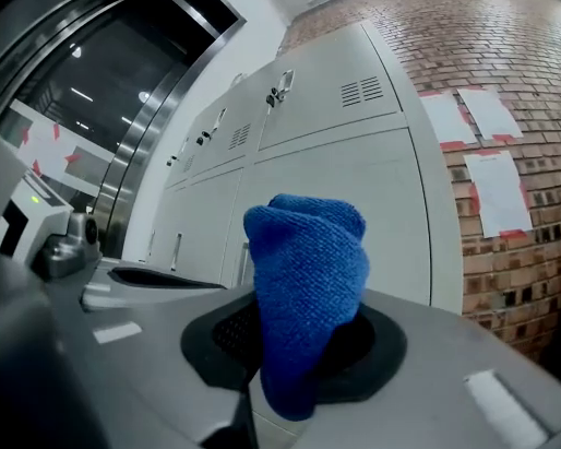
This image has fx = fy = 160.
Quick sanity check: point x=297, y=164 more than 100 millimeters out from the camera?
Yep

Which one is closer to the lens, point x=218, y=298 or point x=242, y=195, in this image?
Point x=218, y=298

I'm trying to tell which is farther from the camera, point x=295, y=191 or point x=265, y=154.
Point x=265, y=154

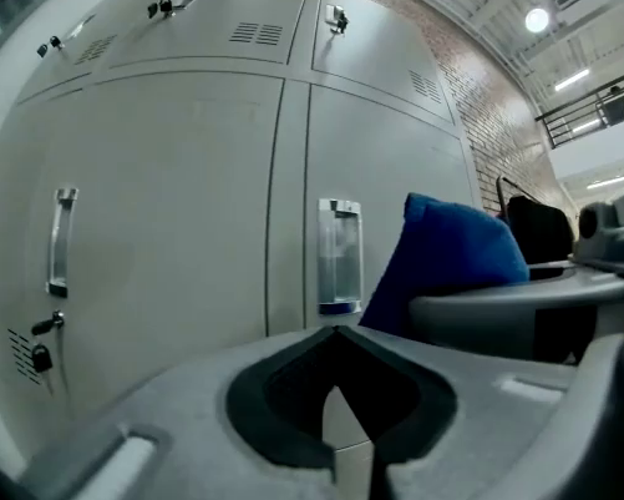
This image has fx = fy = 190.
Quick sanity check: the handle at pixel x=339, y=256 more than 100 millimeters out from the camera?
Yep

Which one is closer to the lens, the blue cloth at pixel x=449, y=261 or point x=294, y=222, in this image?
The blue cloth at pixel x=449, y=261

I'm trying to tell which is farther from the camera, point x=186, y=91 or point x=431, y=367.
Point x=186, y=91

